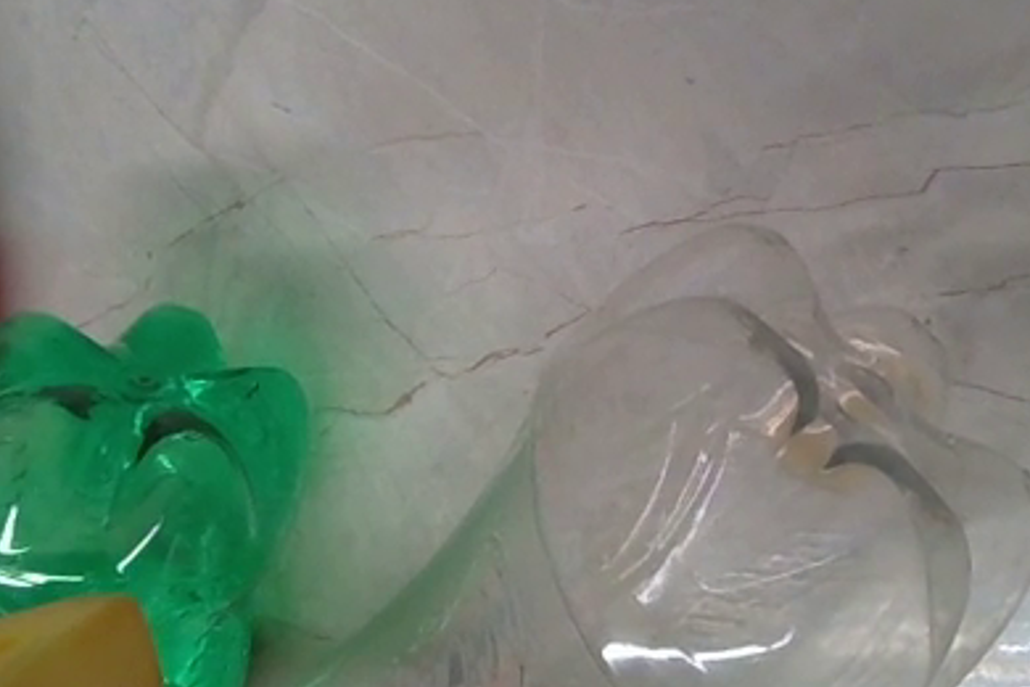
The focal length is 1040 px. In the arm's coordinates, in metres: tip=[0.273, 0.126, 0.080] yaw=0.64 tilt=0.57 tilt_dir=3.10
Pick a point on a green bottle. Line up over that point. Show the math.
Green bottle: pixel (133, 466)
Going straight down, the gripper lands at: (874, 444)
Offset right in the image ≈ -0.111 m
Offset up in the image ≈ -0.006 m
Image right, in the arm's axes = (cos(yaw), sin(yaw)) = (cos(0.64), sin(0.64)) = (0.802, 0.597)
Image up, in the arm's axes = (-sin(yaw), cos(yaw)) = (-0.597, 0.802)
Move = offset right × image right + offset up × image up = -0.111 × (0.802, 0.597) + (-0.006) × (-0.597, 0.802) = (-0.085, -0.071) m
New position = tip + move = (0.273, 0.126) + (-0.085, -0.071) = (0.188, 0.055) m
Length of the move = √((-0.085)² + (-0.071)²) = 0.111 m
Lined up before moving (within 0.02 m)? 0.111 ≥ 0.02, so no
